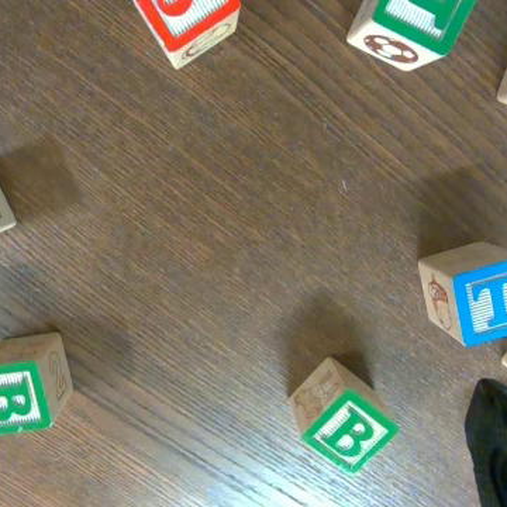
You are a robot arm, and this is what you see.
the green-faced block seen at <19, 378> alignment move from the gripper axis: left by 77mm and down by 52mm
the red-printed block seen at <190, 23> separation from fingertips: 128mm
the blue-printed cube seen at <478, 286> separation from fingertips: 131mm
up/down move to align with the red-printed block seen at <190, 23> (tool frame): up by 75mm
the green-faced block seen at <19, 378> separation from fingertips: 117mm
